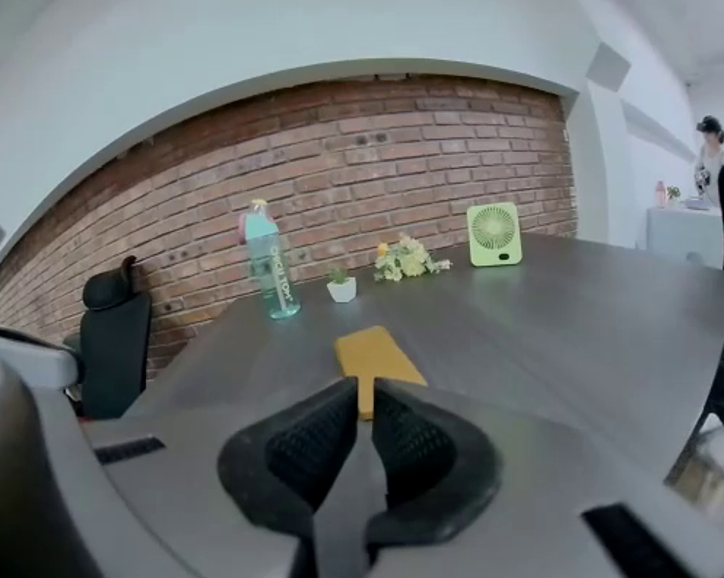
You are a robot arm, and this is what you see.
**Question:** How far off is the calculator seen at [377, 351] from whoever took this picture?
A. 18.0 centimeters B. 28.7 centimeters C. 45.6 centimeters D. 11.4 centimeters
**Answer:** B.

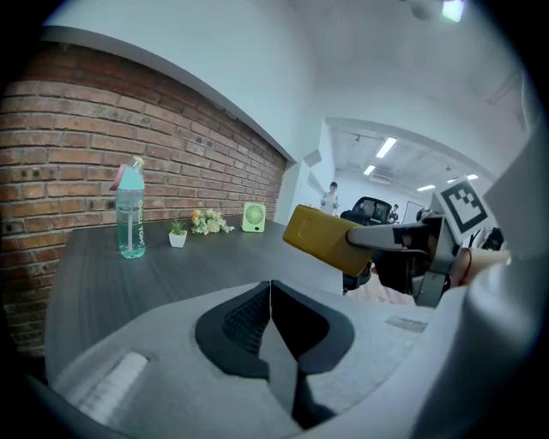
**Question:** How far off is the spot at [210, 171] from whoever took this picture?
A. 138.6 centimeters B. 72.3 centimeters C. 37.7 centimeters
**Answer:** B.

